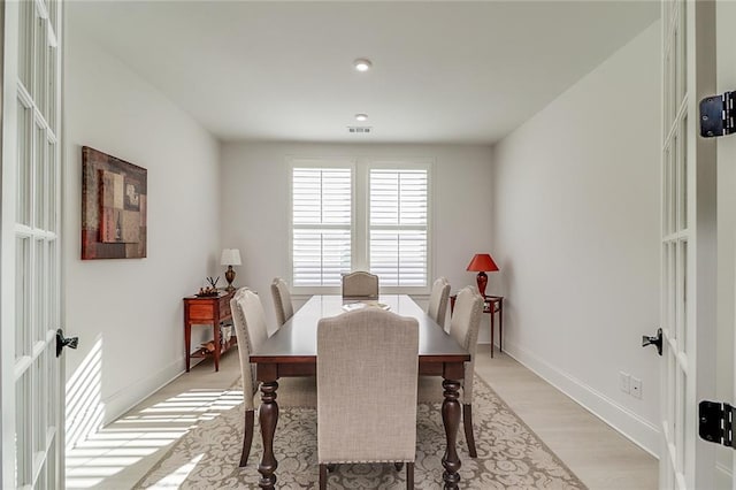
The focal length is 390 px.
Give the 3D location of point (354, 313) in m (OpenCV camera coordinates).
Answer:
(-0.06, 0.29, 1.67)

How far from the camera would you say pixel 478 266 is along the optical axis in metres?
4.57

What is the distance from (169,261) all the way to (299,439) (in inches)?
83.9

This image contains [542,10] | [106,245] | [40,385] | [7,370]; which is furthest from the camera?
[106,245]

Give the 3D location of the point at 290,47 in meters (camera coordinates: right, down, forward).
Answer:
(-0.53, -1.34, 2.63)

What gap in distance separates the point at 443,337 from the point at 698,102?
162 centimetres

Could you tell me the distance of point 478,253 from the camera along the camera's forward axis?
522 centimetres

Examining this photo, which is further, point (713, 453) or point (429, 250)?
point (429, 250)

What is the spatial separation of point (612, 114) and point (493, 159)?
7.95 feet

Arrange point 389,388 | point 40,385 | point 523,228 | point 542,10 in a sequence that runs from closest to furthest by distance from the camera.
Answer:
point 40,385 → point 389,388 → point 542,10 → point 523,228

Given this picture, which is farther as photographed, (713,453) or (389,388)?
(389,388)

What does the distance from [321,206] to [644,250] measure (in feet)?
11.8

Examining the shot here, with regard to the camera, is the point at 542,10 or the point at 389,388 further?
the point at 542,10

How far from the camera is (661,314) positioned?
1.35 m

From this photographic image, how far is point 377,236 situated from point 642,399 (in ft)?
11.0

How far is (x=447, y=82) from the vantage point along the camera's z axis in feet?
10.5

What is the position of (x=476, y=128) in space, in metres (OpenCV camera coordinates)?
(1.25, -1.34, 4.45)

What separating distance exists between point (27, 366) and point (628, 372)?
3.14 m

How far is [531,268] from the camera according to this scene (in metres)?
4.07

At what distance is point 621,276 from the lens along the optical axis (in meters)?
2.70

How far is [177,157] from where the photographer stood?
12.5ft

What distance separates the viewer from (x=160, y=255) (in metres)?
3.51

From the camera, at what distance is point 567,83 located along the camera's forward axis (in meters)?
3.22
